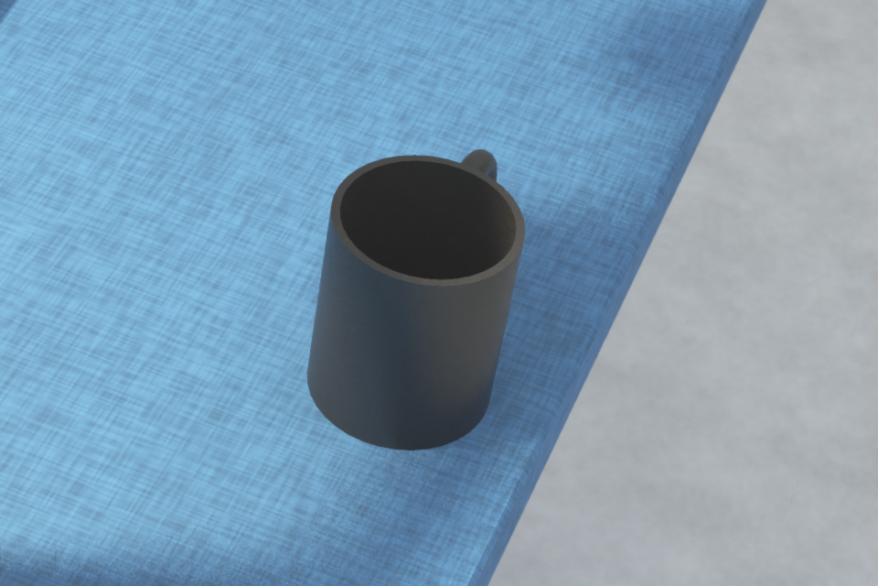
Any idea how far the mug located at <408, 329> is from the spot at <483, 126>? (in metres) Roughly is fine. Just the number.
Answer: 0.19
Can you measure the spot at <873, 561> to the spot at <431, 375>? (in metres) Roughly is fine. Just the number.
Answer: 0.93
which one closer to camera, the mug located at <408, 329> or the spot at <601, 378>?
Answer: mug located at <408, 329>
